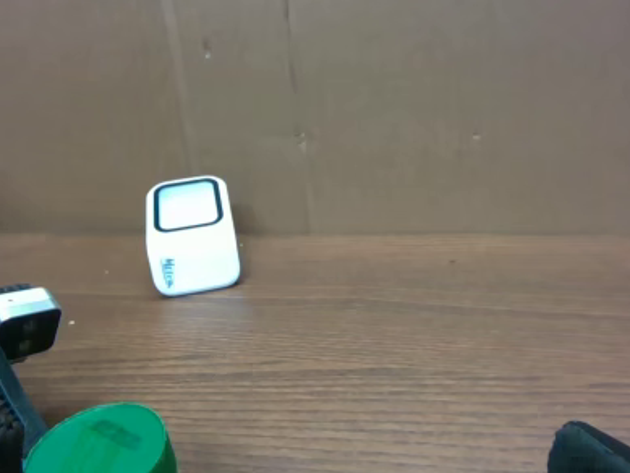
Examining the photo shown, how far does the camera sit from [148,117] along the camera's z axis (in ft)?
2.133

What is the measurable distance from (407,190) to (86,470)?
0.467 m

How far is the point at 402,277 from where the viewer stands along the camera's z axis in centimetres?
53.3

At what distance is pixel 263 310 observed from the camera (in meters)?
0.499

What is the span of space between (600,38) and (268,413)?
45.7cm

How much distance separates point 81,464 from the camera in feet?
0.741

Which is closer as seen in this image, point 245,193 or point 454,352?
point 454,352

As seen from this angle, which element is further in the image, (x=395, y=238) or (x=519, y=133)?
(x=395, y=238)

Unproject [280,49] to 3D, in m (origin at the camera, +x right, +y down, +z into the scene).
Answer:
(-0.037, -0.204, 0.579)

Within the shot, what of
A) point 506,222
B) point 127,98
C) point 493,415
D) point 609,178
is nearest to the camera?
point 493,415

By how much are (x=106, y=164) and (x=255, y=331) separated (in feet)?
1.208

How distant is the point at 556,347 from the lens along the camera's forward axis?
1.332ft

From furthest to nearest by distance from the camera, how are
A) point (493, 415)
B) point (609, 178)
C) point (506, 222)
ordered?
1. point (506, 222)
2. point (609, 178)
3. point (493, 415)

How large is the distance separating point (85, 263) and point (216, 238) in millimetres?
216

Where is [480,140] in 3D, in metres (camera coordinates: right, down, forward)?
(0.176, -0.103, 0.570)

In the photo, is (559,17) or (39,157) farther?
(39,157)

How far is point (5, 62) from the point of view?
2.190 ft

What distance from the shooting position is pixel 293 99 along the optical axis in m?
0.599

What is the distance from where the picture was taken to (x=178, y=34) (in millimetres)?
598

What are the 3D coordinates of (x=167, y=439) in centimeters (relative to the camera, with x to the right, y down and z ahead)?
(-6.7, 9.2, 23.3)

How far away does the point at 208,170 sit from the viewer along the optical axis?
0.660 metres

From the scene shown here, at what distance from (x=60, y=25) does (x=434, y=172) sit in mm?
478

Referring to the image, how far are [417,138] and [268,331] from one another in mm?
274
